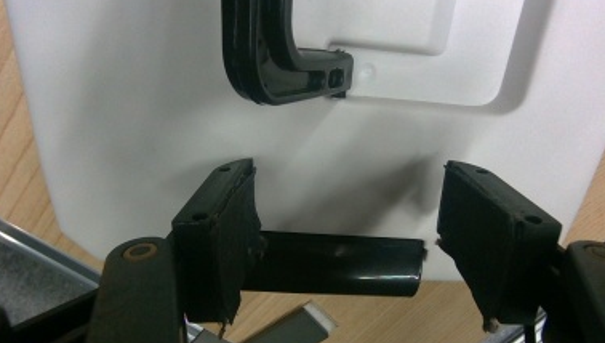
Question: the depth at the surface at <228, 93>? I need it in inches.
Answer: approx. 4.0 inches

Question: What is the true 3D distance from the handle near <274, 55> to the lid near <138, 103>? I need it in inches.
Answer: approx. 2.2 inches

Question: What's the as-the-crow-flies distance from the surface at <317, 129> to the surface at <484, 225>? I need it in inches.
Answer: approx. 2.0 inches

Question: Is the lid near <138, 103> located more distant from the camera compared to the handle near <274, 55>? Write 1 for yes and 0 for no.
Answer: 1

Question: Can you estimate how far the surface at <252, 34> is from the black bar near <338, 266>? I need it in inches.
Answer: approx. 3.3 inches

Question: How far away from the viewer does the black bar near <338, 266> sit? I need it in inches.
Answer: approx. 4.6 inches

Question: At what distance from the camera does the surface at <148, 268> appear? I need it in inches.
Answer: approx. 2.5 inches

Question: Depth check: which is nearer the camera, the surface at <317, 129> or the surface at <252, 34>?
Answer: the surface at <252, 34>

